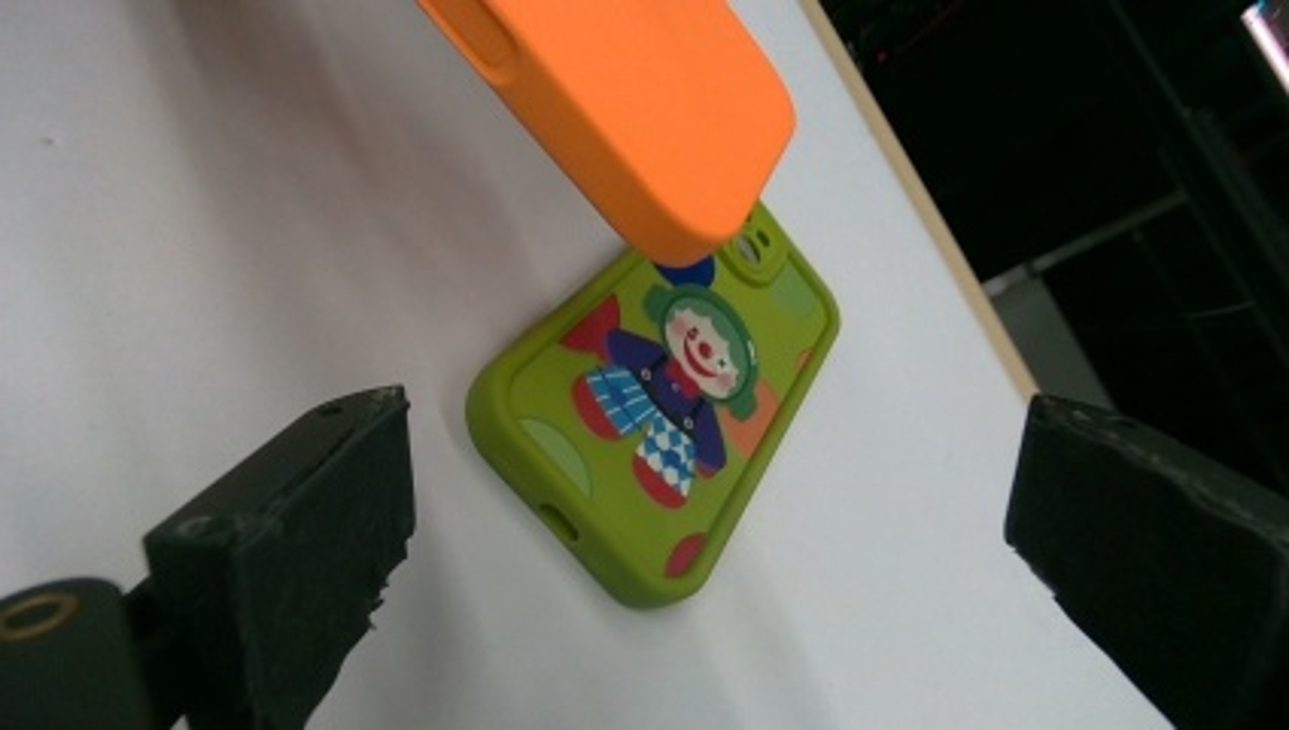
Prompt: In the real world, how wide is the green clown phone case at (633, 406)? Tell me briefly.
Response: It measures about 0.074m.

Prompt: What is the distance between the orange case at (636, 83) and the green clown phone case at (633, 406), measured point to point? Tell me briefly.
Response: My estimate is 0.086m.

Prompt: Is the orange case at (636, 83) or the green clown phone case at (633, 406) the nearer one? Tell me briefly.
Response: That's the orange case.

